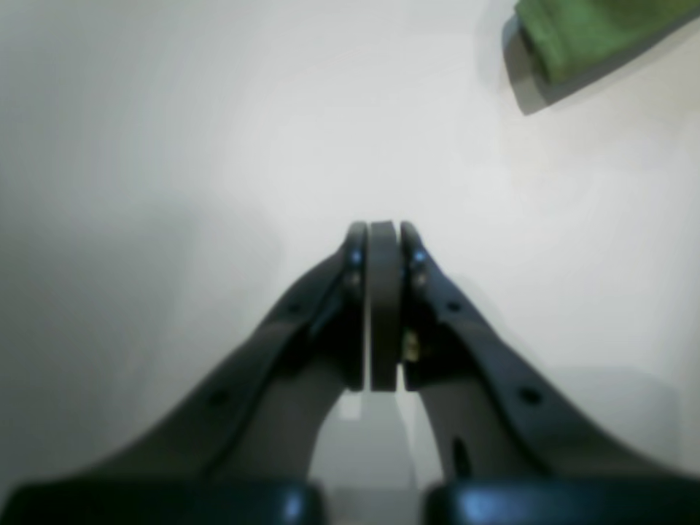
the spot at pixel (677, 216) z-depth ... 14.0 cm
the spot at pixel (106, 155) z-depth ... 19.0 cm
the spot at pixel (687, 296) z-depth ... 13.9 cm
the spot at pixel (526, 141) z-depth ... 15.4 cm
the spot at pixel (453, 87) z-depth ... 16.1 cm
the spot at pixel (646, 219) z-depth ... 14.2 cm
